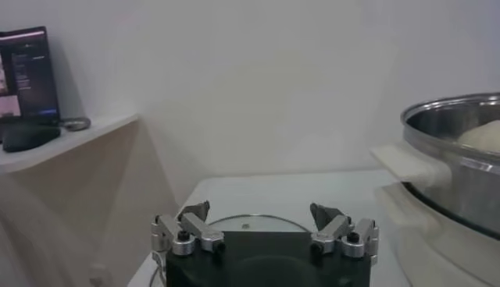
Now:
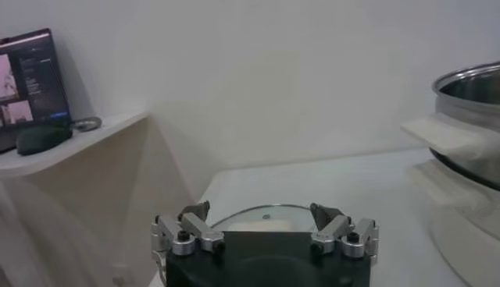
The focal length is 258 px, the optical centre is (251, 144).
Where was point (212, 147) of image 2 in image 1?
[199, 153]
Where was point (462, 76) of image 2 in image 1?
[428, 107]
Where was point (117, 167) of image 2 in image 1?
[103, 167]
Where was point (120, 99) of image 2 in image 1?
[111, 100]
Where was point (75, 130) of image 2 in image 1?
[63, 129]
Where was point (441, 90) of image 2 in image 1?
[408, 120]
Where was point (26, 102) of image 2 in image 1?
[14, 97]
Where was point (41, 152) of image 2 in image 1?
[28, 150]
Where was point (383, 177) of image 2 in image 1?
[359, 193]
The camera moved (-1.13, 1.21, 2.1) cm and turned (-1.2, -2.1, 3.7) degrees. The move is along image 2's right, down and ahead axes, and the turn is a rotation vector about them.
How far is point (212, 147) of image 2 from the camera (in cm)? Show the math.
In image 1: (199, 153)
Lens distortion: small
Without the rotation = (199, 153) rotated by (1.2, 2.1, -3.7) degrees = (209, 151)
Shift in y = 151 − 147 = 4 px, too small to triangulate
Depth ≈ 72.1 cm
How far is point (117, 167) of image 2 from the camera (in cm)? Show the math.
In image 1: (103, 167)
Lens distortion: small
Without the rotation = (103, 167) rotated by (1.2, 2.1, -3.7) degrees = (117, 170)
Shift in y = 170 − 167 = 3 px, too small to triangulate
Depth ≈ 79.9 cm
